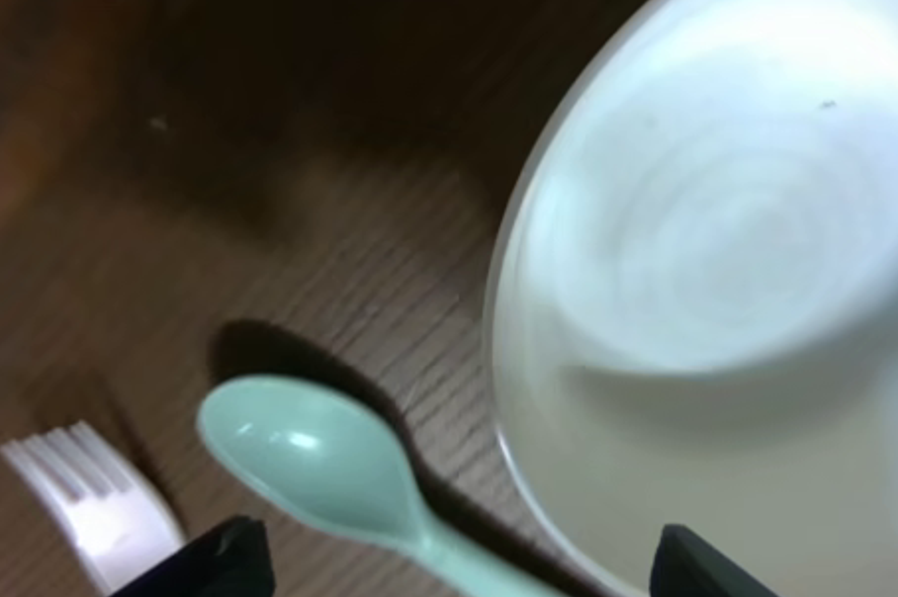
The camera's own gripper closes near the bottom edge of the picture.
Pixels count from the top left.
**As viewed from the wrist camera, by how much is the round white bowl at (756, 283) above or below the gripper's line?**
2.4 cm up

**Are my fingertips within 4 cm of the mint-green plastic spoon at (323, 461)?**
No

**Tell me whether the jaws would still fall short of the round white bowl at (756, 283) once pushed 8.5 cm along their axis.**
No

